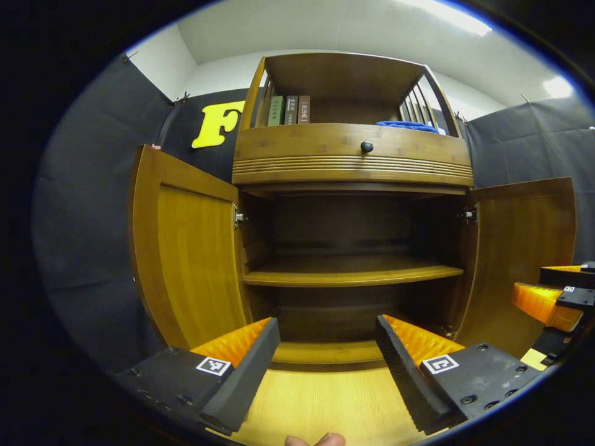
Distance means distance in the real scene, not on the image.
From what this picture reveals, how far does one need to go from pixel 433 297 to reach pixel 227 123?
1248mm

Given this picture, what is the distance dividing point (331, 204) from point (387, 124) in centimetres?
39.8

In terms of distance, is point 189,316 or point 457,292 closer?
point 189,316

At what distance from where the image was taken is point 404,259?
0.544m

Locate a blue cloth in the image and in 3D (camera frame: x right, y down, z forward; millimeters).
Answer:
(407, 125), at (305, -328, 444)

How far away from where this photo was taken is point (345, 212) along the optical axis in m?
0.746

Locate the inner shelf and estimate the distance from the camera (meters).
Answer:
(351, 272), 0.455 meters

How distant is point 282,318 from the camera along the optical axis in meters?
0.737

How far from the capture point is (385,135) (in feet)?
1.222

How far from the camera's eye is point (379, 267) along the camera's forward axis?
48.9 centimetres

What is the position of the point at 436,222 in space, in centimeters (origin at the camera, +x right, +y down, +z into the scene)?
(43.8, -0.3, 51.7)

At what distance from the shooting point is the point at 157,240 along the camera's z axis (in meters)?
0.162

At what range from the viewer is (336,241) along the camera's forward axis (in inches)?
29.43

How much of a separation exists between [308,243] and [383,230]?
0.993ft

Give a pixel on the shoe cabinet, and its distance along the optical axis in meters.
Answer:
[351, 161], 0.383 meters

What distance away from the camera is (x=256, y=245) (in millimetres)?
559

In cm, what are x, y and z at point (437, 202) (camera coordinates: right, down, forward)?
(43.8, -7.8, 51.2)

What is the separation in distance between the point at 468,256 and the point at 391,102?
844mm

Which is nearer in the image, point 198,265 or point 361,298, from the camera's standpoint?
point 198,265

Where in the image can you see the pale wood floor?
[326,402]

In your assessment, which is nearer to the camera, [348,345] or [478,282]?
[478,282]
